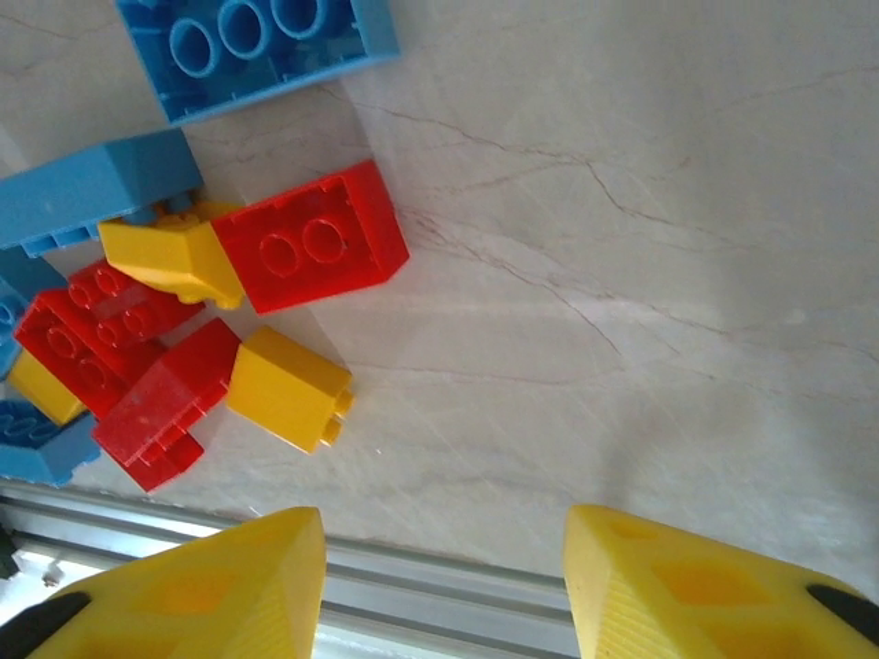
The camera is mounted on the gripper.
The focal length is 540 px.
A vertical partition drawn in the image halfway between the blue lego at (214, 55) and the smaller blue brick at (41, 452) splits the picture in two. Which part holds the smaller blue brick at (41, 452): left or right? left
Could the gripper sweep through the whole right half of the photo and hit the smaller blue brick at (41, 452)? no
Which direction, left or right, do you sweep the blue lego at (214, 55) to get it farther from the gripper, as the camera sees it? left
